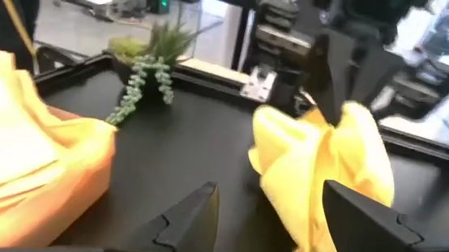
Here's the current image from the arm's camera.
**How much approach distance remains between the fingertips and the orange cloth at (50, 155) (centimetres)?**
10.9

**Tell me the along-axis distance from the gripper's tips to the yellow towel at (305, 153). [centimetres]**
7.7

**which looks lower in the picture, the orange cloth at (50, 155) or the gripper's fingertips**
the gripper's fingertips

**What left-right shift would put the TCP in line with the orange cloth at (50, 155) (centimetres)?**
18.0 left

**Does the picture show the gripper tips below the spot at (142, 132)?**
yes

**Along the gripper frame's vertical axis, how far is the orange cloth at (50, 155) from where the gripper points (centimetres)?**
2.6 down

